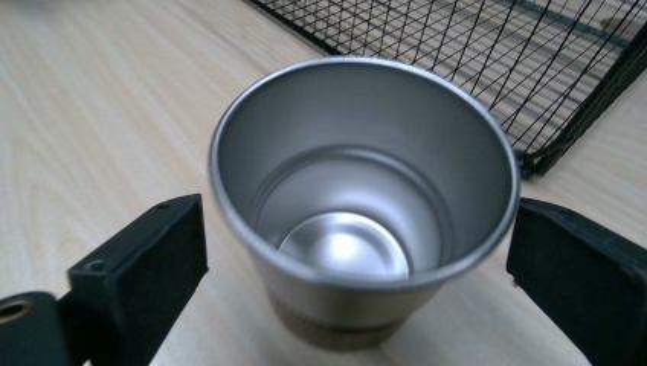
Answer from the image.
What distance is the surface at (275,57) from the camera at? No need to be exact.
Approx. 256 mm

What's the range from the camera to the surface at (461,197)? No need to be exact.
Approx. 109 mm

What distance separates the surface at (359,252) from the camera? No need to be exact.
Approx. 147 mm

